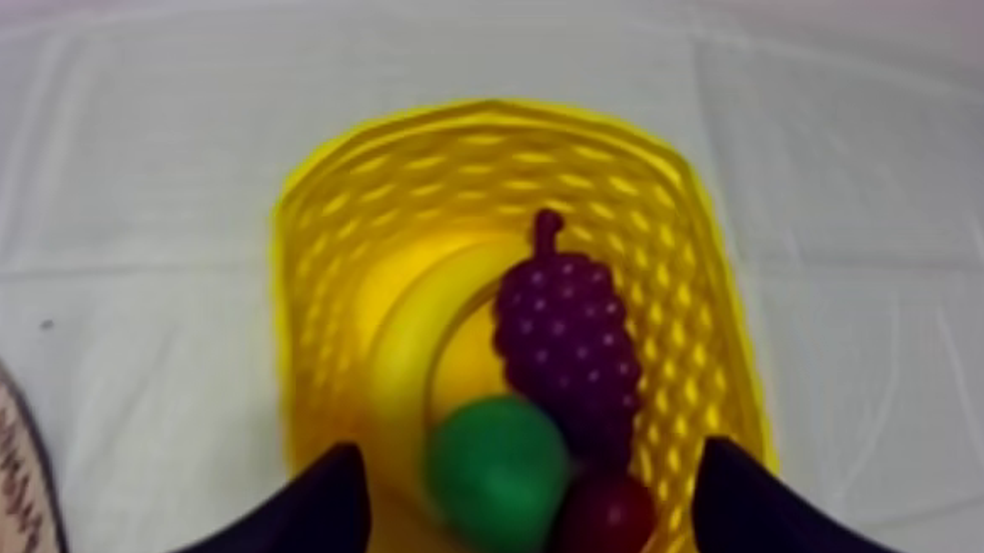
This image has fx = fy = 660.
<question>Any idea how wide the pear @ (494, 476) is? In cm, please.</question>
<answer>Looks like 6.0 centimetres.</answer>
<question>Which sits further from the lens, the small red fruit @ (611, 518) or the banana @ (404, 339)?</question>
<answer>The banana, it's more distant.</answer>
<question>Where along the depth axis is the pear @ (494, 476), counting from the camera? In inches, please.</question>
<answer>About 10.0 inches from the camera.</answer>
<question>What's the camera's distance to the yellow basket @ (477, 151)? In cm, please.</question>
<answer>Close to 27.8 centimetres.</answer>
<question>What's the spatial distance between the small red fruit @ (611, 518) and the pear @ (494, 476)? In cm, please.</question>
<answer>Roughly 4.9 centimetres.</answer>
